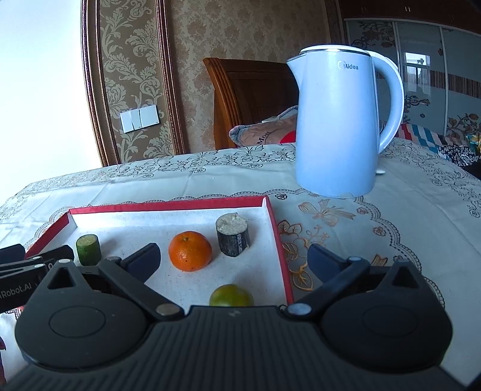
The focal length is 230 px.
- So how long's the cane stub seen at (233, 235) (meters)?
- It's 0.048 m long.
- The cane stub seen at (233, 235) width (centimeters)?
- Something like 3.2 cm.
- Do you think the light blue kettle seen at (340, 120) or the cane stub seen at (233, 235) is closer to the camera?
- It looks like the cane stub is nearer.
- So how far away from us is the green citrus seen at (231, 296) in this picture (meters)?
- It's 0.153 m away.
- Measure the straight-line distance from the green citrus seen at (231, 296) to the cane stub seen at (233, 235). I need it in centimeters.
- 7.6 cm or so.
